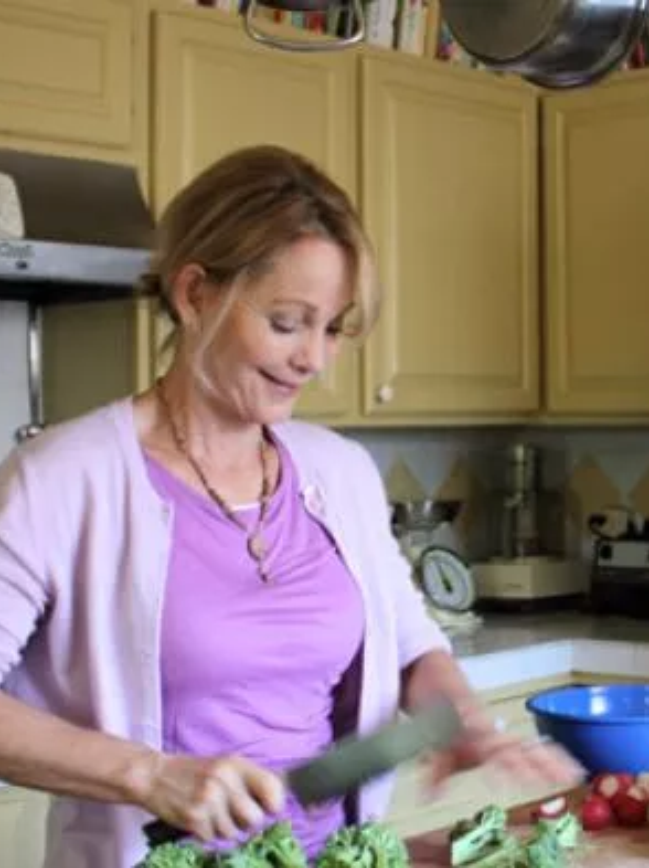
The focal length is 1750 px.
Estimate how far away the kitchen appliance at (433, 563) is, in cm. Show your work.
Opposite edges: (426, 498), (445, 611)
Actual size ≈ 24.2 cm
Size in pixels = √((445 − 426)² + (611 − 498)²) = 115 px
Distance from the camera = focal length × actual size / size in pixels = 1750 × 24.2 / 115 = 368.3 cm
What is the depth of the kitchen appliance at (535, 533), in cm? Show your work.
Opposite edges: (524, 441), (524, 605)
Actual size ≈ 38.1 cm
Size in pixels = 605 − 441 = 164 px
Distance from the camera = focal length × actual size / size in pixels = 1750 × 38.1 / 164 = 406.6 cm
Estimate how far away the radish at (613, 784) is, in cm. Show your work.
Opposite edges: (591, 784), (633, 784)
Actual size ≈ 4.2 cm
Size in pixels = 633 − 591 = 42 px
Distance from the camera = focal length × actual size / size in pixels = 1750 × 4.2 / 42 = 175.0 cm
